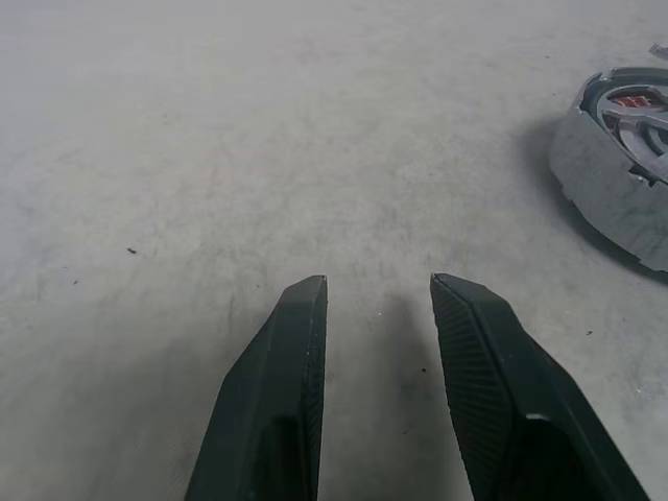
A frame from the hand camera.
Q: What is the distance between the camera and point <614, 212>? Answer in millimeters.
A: Its depth is about 101mm.
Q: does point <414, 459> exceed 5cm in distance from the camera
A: Yes
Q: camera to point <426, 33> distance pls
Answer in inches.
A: Depth: 7.7in.
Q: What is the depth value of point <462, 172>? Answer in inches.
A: About 5.1in.
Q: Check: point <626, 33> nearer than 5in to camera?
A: No
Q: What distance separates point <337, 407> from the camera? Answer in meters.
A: 0.077m or so.
